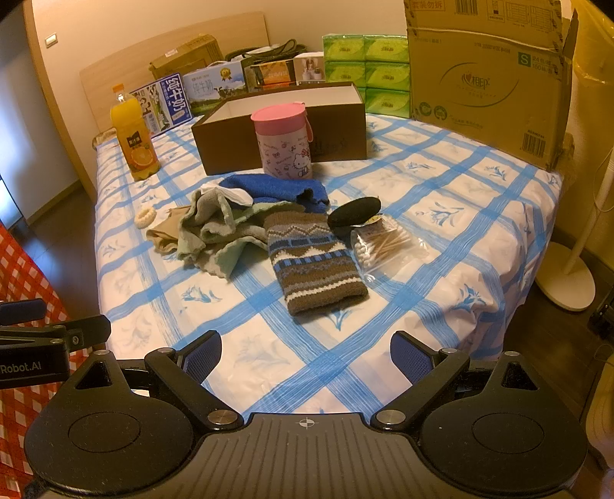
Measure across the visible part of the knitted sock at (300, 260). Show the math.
True size ≈ 9.0 cm
Edges: (274, 270), (344, 245)
Size in pixels = √((344 - 274)² + (270 - 245)²) = 74 px
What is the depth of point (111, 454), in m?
0.036
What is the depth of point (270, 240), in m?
0.339
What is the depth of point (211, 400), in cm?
6.3
